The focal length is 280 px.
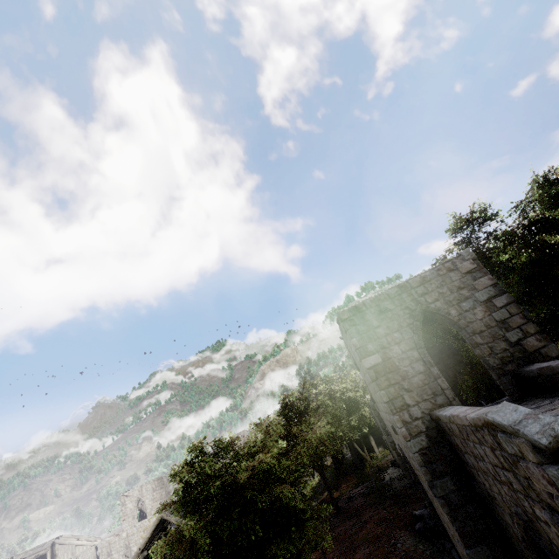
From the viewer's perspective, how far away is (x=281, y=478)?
9008 mm

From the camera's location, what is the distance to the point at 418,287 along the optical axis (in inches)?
447

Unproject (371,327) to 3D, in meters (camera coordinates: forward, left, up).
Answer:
(11.15, -3.68, -1.93)

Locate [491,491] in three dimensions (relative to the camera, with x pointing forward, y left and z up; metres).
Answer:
(7.16, -5.43, -5.43)

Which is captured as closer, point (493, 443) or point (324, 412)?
point (493, 443)

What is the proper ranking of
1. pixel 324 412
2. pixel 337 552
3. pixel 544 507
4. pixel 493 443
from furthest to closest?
pixel 324 412 → pixel 337 552 → pixel 493 443 → pixel 544 507

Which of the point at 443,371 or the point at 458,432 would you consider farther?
the point at 443,371

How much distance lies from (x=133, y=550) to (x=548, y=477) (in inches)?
2115

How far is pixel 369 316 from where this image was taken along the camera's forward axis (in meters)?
11.3

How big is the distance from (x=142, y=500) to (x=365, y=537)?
40.5 m

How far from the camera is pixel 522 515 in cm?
595

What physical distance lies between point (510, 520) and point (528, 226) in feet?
29.6

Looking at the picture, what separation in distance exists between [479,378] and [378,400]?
5.21 m

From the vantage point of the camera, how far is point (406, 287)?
451 inches

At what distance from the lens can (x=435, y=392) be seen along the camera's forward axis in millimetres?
9766

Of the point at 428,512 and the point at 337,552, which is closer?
the point at 428,512

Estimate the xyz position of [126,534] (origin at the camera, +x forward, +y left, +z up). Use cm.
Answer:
(3906, 2142, -3558)

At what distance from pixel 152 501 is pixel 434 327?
47.9 meters

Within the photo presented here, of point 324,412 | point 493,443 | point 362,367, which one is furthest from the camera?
point 324,412

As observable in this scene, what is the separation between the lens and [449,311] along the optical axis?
10.7m

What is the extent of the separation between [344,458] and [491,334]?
3824cm

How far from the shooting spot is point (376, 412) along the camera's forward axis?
1922 cm

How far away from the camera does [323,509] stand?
11.2 metres
